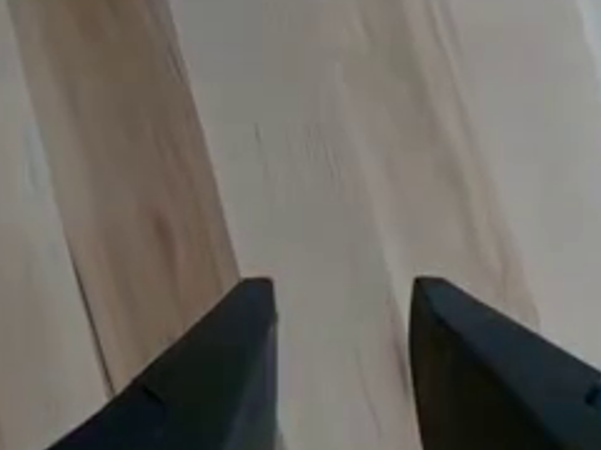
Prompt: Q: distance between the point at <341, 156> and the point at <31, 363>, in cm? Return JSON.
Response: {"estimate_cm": 10.5}

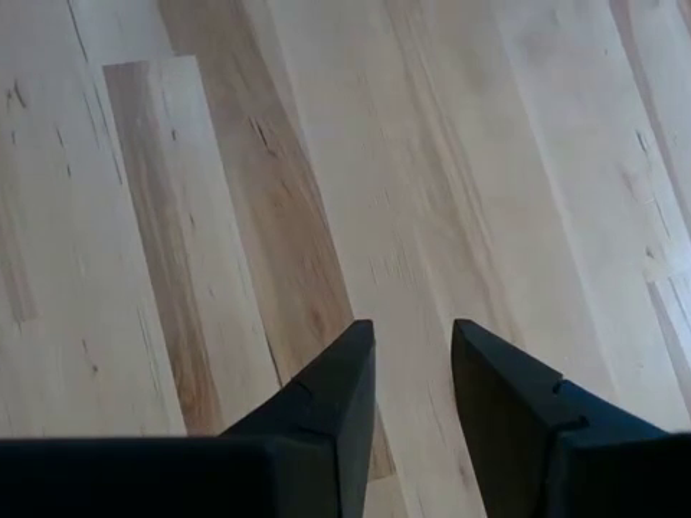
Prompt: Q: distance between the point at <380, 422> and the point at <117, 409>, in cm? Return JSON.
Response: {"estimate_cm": 12.0}

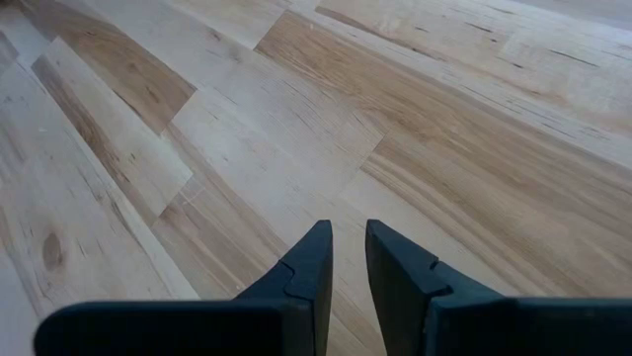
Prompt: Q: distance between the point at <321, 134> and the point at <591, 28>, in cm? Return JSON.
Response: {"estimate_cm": 13.5}

